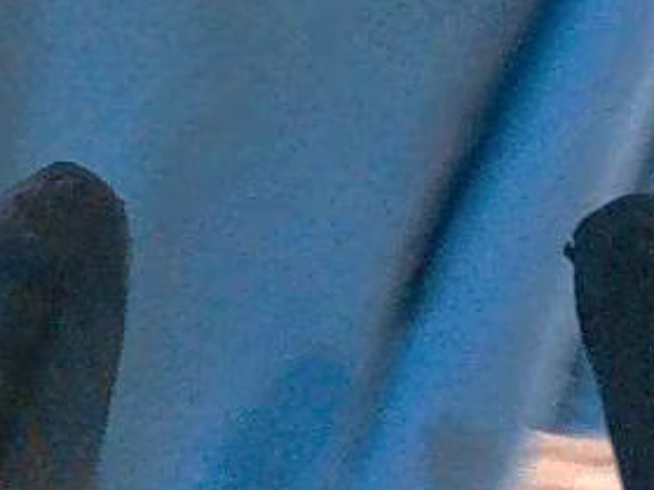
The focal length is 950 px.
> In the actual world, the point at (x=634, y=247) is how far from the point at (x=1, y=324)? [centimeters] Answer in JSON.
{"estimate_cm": 6}
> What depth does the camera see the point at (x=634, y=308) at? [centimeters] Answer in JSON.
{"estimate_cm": 9}
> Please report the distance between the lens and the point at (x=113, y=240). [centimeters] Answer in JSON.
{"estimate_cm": 9}
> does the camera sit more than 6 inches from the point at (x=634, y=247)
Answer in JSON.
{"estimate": false}
